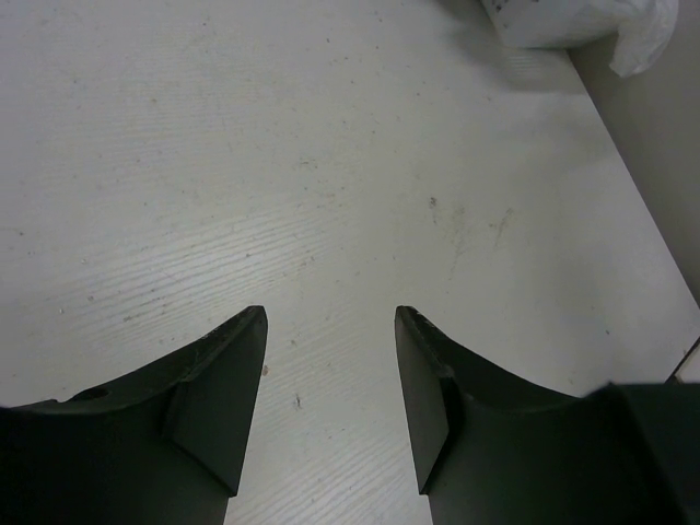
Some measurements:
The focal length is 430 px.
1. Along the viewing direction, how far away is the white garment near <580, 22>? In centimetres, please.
45.4 cm.
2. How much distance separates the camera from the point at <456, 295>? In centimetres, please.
34.1 cm.
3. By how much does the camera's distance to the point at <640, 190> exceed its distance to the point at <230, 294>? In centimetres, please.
35.5 cm.
